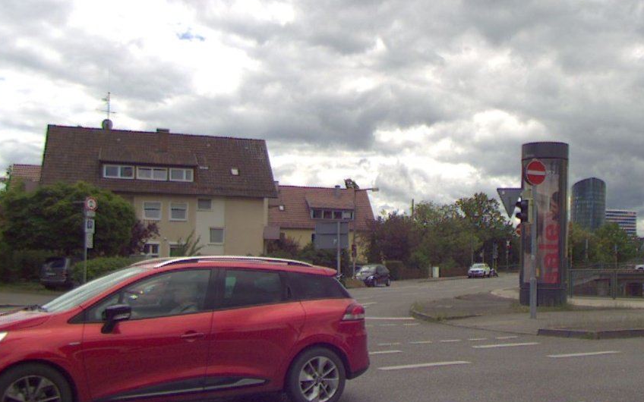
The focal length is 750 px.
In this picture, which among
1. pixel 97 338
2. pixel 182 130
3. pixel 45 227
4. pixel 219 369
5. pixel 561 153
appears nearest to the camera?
pixel 97 338

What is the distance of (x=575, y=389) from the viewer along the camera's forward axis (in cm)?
796

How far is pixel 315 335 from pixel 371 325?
0.61m

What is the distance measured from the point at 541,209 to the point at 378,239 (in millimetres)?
49206

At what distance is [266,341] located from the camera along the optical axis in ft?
23.1

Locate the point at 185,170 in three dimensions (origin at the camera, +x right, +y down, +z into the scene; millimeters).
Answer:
(-9856, -2123, 55720)

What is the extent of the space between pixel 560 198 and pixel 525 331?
8391 mm

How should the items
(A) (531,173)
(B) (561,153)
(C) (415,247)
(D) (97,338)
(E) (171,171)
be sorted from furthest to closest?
(C) (415,247) > (E) (171,171) > (B) (561,153) > (A) (531,173) > (D) (97,338)

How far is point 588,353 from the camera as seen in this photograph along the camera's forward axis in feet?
37.3

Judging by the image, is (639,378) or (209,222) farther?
(209,222)

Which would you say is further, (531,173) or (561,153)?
(561,153)

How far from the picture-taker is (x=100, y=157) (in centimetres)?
5401

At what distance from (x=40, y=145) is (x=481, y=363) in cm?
5073

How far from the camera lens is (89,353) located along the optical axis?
6311mm

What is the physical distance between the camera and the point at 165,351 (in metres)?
6.60

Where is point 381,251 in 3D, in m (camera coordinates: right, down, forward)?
(5.91, 4.78, 73.00)

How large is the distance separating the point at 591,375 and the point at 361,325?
3.53 meters

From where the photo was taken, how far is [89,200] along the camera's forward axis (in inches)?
1336

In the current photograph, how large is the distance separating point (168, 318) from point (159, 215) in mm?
48905

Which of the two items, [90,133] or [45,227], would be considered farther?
[90,133]

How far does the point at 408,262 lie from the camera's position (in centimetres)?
7619

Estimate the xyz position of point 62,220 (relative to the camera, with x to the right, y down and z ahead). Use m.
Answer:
(-11.97, 0.89, 35.66)

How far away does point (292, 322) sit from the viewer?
284 inches
